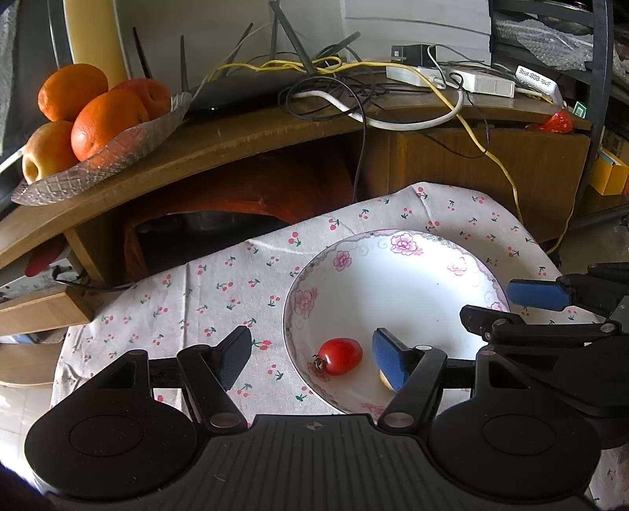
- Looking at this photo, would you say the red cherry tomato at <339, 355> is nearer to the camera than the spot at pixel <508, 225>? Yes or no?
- Yes.
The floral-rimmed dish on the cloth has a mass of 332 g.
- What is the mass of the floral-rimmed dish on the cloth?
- 332 g
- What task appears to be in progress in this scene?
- A robotic or hand-held gripper appears to be picking up or placing small produce on a plate.
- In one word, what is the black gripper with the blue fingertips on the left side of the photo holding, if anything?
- Nothing
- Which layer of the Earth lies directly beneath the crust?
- The mantle
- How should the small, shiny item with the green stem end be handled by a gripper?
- It should be grasped gently so that its soft skin is not crushed.
